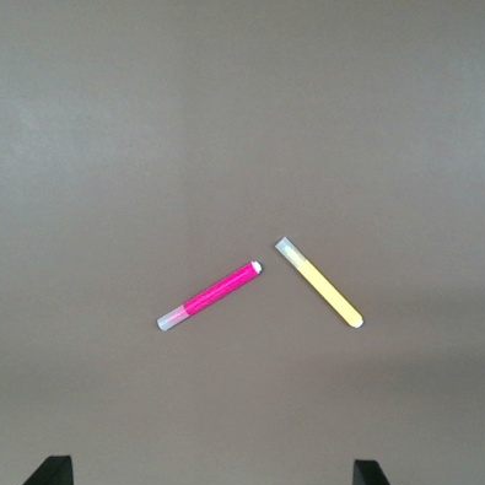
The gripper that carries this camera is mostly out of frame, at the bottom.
1. Which horizontal and vertical shift centers the end effector on the magenta pen @ (247, 273)?
13 mm to the right and 43 mm up
2. Which horizontal and vertical shift centers the end effector on the yellow pen @ (285, 246)?
55 mm to the right and 73 mm up
3. The yellow pen @ (285, 246): still ahead of the fingertips after they advance 800 mm in the direction they face?
nope
4. How far should I advance the hand so its fingertips are level with the magenta pen @ (247, 273)?
376 mm
